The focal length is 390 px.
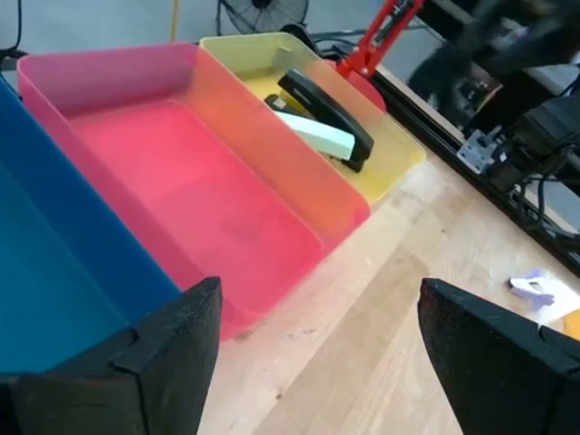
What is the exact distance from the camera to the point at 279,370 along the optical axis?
11.57 inches

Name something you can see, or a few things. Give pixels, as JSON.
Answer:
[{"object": "stapler", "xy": [322, 119]}]

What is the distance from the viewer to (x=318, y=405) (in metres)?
0.289

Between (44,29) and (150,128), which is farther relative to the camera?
(44,29)

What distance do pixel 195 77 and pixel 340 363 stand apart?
32.4cm

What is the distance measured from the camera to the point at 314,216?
1.318ft

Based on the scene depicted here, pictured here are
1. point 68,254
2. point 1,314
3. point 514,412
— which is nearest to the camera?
point 514,412

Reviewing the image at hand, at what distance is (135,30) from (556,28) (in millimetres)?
2393

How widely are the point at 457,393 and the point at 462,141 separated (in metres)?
0.743

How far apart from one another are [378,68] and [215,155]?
0.559m

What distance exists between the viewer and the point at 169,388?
7.0 cm

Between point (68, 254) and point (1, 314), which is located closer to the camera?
point (1, 314)

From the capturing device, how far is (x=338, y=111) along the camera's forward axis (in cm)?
49.1

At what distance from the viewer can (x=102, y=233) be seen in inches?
9.59

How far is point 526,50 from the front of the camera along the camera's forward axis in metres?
0.328

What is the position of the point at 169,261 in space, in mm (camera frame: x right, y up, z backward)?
(-79, -29, -254)

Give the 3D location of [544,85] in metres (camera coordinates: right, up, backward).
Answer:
(0.546, 0.284, -0.849)

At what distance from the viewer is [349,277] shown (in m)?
0.393
